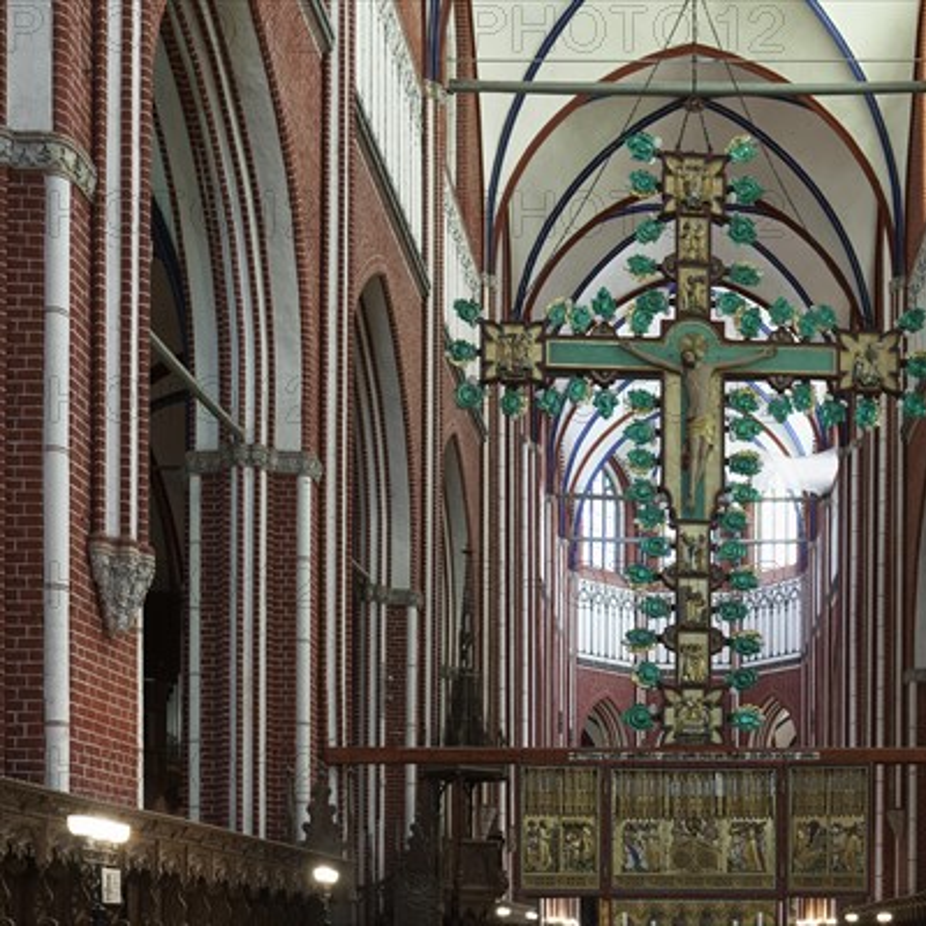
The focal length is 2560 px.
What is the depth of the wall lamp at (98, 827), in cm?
1408.2
